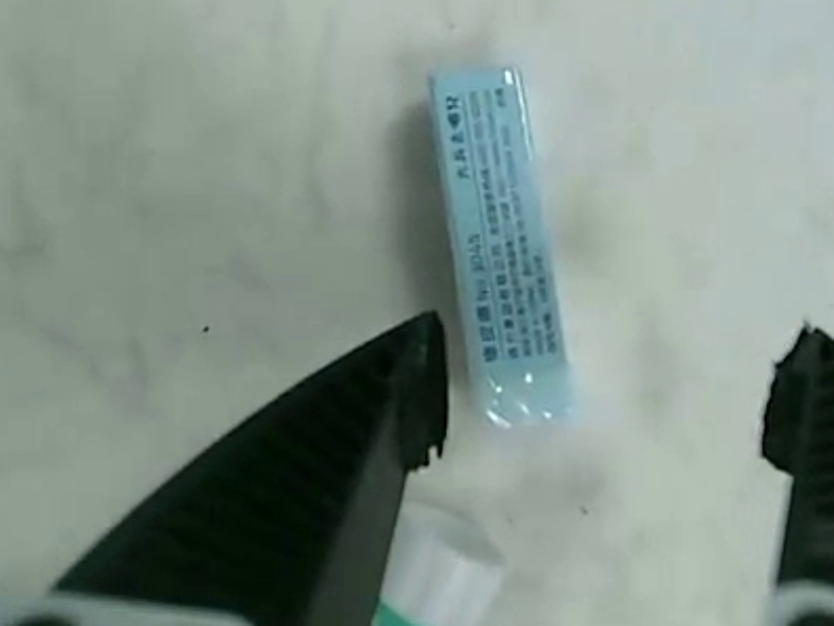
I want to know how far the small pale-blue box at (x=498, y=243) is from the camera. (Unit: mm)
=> 163
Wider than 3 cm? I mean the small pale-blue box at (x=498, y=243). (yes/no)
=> no
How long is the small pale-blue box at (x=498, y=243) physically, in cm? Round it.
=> 6
